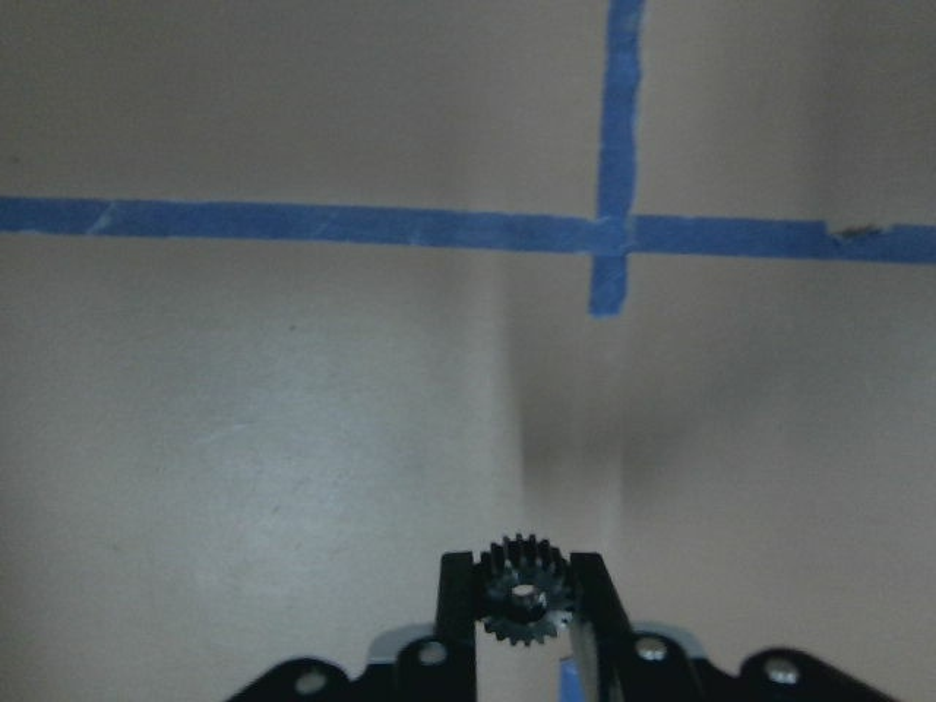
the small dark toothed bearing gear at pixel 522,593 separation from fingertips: 1 centimetre
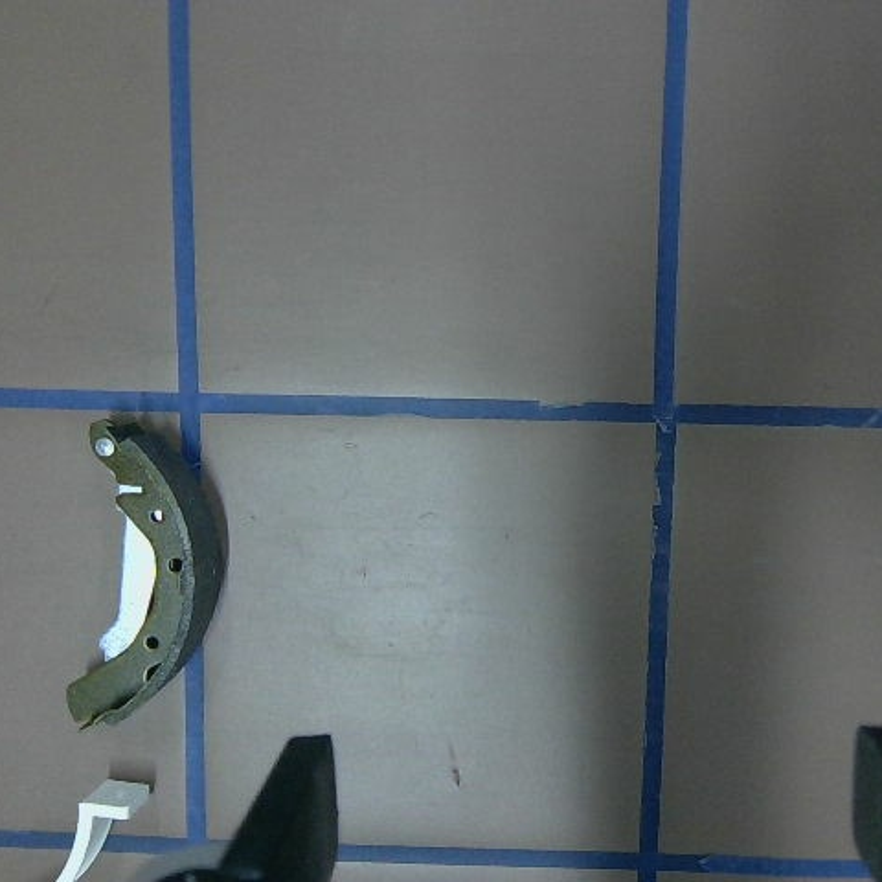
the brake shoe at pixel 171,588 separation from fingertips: 32 centimetres
